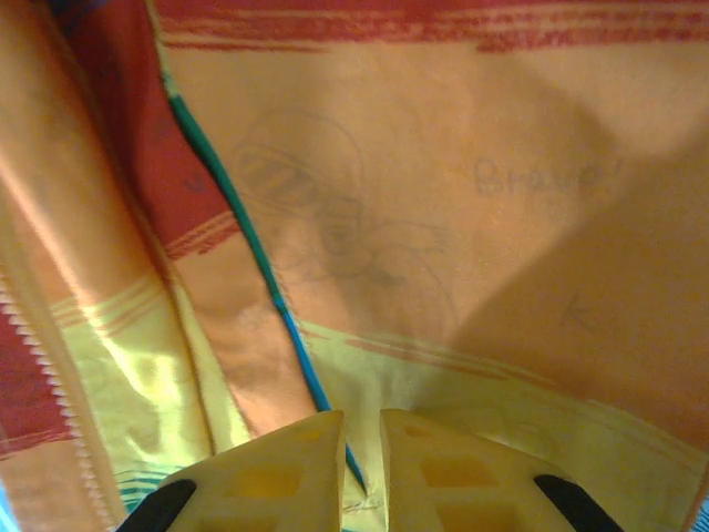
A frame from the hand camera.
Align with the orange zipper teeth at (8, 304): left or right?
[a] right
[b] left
b
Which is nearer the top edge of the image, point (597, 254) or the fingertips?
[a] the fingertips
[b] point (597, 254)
b
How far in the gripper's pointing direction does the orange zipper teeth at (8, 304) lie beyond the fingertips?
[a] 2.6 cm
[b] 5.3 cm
a
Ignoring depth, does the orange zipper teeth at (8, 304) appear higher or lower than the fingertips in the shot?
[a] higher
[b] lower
a
